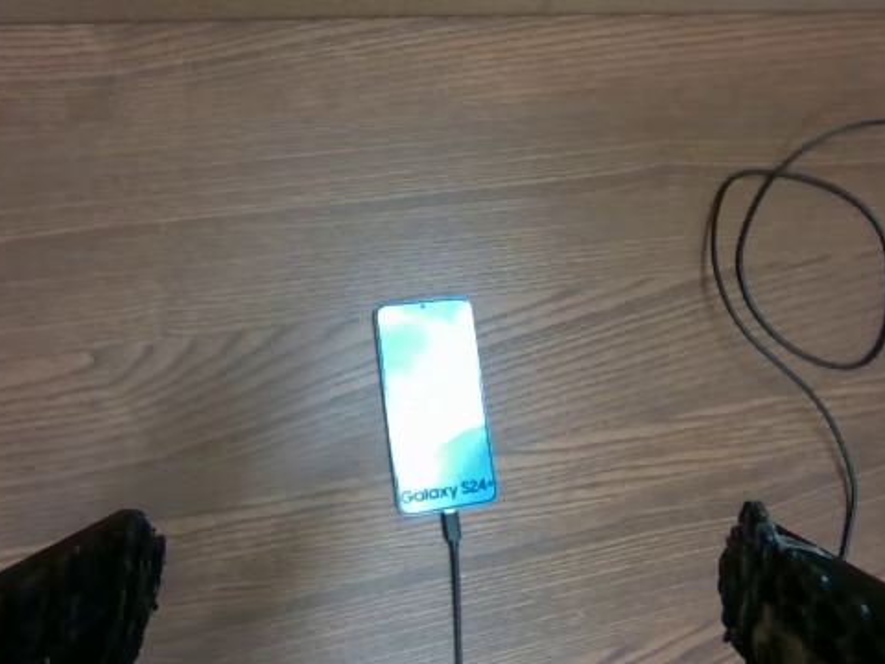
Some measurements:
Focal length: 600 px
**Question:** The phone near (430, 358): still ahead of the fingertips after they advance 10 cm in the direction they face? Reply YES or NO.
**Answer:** YES

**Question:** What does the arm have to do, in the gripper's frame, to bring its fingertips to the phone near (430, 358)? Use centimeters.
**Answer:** The gripper should go 1.5 cm left, 14.7 cm down and 33.3 cm forward.

